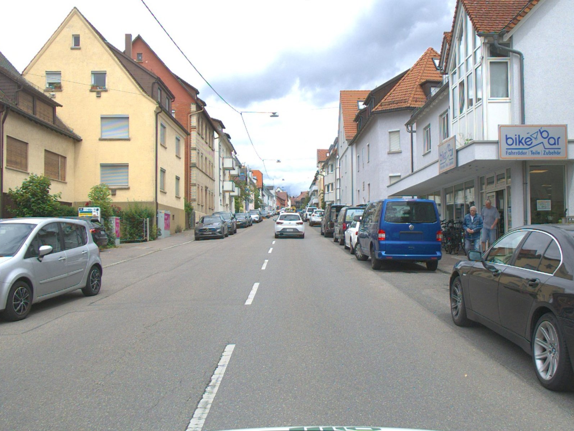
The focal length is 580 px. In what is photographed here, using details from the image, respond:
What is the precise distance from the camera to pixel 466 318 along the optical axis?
8.12m

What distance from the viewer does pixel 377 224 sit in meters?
16.0

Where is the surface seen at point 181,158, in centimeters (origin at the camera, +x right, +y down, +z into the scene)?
(-819, -425, 4526)

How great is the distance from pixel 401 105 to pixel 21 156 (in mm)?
24166

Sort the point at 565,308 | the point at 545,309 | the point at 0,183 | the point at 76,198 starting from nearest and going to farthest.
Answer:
the point at 565,308 → the point at 545,309 → the point at 0,183 → the point at 76,198

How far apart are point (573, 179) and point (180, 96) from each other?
41170mm

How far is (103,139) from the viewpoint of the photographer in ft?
120

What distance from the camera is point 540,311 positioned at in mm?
5648

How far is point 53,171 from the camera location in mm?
33278

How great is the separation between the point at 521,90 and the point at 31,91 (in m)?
25.4

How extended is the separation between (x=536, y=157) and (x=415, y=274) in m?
4.93

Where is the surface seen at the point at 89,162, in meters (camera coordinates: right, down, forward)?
(-12.28, -3.12, 36.38)

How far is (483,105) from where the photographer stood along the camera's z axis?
17454 mm

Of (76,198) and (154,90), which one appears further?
(154,90)

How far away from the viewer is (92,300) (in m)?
11.2

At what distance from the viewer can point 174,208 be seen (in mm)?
42045

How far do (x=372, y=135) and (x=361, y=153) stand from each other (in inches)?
253

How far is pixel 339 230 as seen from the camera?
97.2ft

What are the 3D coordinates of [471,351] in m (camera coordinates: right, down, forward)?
(2.11, 1.47, 6.56)

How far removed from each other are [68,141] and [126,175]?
3886mm

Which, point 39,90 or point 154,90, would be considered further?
point 154,90

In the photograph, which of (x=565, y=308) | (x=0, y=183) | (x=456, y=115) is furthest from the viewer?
(x=0, y=183)

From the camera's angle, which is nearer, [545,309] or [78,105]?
[545,309]
